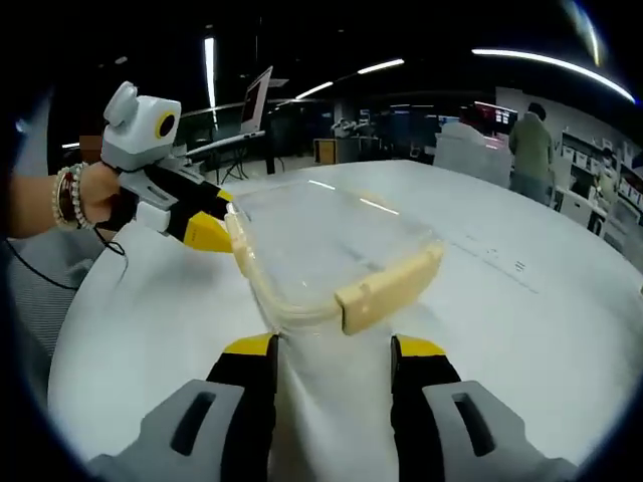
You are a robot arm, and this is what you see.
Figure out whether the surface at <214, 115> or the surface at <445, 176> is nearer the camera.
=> surface at <445, 176>
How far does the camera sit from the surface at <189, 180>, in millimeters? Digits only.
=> 179
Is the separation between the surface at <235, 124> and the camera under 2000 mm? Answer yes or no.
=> no
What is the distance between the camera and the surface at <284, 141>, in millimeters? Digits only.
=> 5441
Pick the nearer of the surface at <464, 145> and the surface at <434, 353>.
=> surface at <434, 353>
